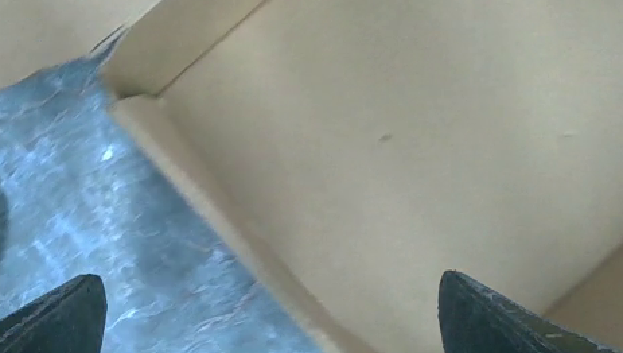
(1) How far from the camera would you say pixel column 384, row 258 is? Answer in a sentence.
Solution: In camera coordinates, pixel column 384, row 258 has a depth of 245mm.
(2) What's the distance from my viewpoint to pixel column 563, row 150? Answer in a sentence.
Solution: The camera sees pixel column 563, row 150 at a depth of 254mm.
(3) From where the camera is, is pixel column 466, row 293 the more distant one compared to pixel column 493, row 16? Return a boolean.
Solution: False
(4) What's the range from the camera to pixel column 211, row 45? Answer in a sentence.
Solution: Pixel column 211, row 45 sits 226mm from the camera.
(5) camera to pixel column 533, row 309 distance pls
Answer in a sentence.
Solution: In this image, the depth of pixel column 533, row 309 is roughly 258mm.
